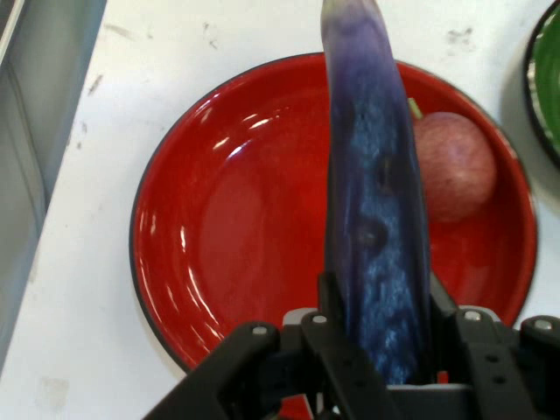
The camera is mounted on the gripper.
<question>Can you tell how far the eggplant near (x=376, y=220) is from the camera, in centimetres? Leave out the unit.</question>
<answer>15.6</answer>
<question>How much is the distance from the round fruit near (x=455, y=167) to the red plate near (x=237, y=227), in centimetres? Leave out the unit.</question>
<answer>14.3</answer>
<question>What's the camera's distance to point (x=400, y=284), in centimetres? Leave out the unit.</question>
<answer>15.1</answer>
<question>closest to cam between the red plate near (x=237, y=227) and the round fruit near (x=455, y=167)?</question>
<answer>round fruit</answer>
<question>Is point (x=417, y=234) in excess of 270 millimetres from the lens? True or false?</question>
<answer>false</answer>
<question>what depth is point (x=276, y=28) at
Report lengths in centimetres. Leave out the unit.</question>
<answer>41.7</answer>
